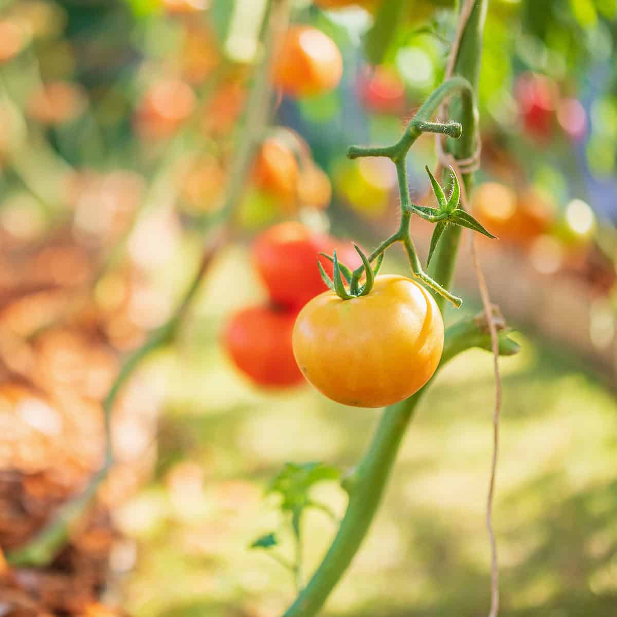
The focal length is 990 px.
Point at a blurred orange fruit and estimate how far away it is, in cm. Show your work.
Location: (307, 62)
Opposite edges: (301, 95), (314, 28)
Size in pixels = √((314 - 301)² + (95 - 28)²) = 68 px
Real size ≈ 5.4 cm
Depth = focal length · real size / size in pixels = 990 · 5.4 / 68 = 78.6 cm
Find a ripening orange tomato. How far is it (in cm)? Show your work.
Location: (370, 342)
Opposite edges: (296, 361), (442, 325)
Size in pixels = √((442 - 296)² + (361 - 325)²) = 150 px
Real size ≈ 5.9 cm
Depth = focal length · real size / size in pixels = 990 · 5.9 / 150 = 38.9 cm
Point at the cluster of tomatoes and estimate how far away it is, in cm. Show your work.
Location: (287, 298)
Opposite edges: (251, 380), (308, 228)
Size in pixels = √((308 - 251)² + (380 - 228)²) = 162 px
Real size ≈ 10.9 cm
Depth = focal length · real size / size in pixels = 990 · 10.9 / 162 = 66.6 cm
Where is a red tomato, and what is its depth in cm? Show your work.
Location: (296, 261)
Opposite edges: (256, 267), (356, 253)
Size in pixels = √((356 - 256)² + (267 - 253)²) = 101 px
Real size ≈ 6.6 cm
Depth = focal length · real size / size in pixels = 990 · 6.6 / 101 = 64.7 cm
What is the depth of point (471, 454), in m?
0.873
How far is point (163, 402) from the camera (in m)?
1.052
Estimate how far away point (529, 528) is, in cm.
72.2
